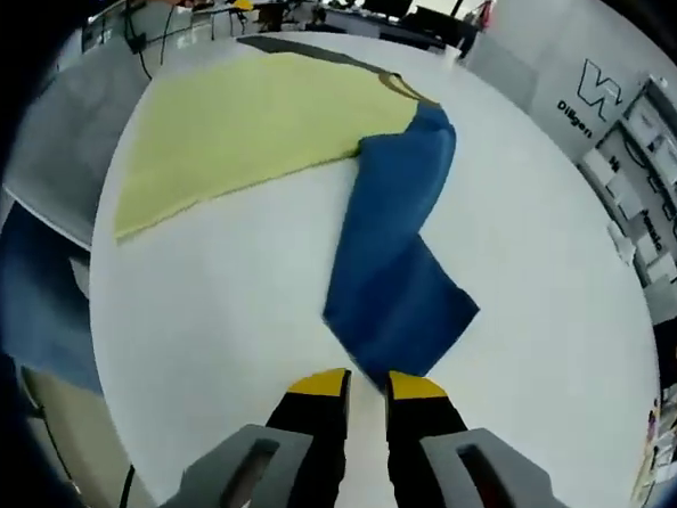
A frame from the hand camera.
I'd like to know the distance between the spot at (203, 150) and the spot at (524, 130). (Unit: millimeters)
737 millimeters
Find the distance between the spot at (524, 130) and the camera. (Unit: millimeters)
457 millimeters
Depth to the spot at (528, 103), please. (Unit: millimeters)
810 millimeters
